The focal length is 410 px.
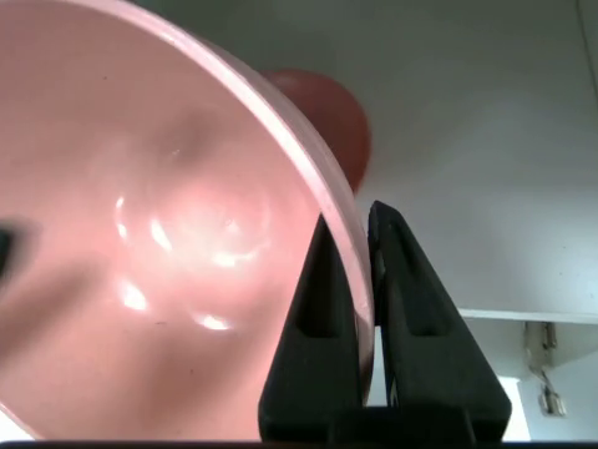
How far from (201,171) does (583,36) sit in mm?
282

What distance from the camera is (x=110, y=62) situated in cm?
13.0

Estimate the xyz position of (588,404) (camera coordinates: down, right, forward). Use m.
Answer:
(0.139, 0.223, 0.295)

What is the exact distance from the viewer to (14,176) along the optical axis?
0.15 metres

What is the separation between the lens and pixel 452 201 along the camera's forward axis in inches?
10.04

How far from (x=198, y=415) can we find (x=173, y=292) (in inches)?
1.99

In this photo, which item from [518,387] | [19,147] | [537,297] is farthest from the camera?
[518,387]

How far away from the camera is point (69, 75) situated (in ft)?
0.44

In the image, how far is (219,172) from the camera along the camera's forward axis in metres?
0.16

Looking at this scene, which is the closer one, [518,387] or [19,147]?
[19,147]

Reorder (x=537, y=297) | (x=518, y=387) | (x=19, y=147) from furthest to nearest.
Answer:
(x=518, y=387) > (x=537, y=297) > (x=19, y=147)

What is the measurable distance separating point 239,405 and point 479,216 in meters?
0.18

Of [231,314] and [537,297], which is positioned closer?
[231,314]

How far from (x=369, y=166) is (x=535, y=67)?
0.441 feet

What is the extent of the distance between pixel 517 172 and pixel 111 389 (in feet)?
0.81

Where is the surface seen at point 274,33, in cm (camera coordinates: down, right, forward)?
(-16.6, -2.1, 35.6)

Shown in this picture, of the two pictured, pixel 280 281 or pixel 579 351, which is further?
pixel 579 351

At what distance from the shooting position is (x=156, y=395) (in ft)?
0.54

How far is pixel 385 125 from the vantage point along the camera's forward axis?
0.29m

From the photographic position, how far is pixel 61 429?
15.3cm

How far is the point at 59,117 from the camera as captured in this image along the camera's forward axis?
0.487 feet

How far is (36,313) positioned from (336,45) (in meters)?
0.28

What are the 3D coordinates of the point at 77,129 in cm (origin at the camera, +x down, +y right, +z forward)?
(-3.5, -8.0, 15.4)
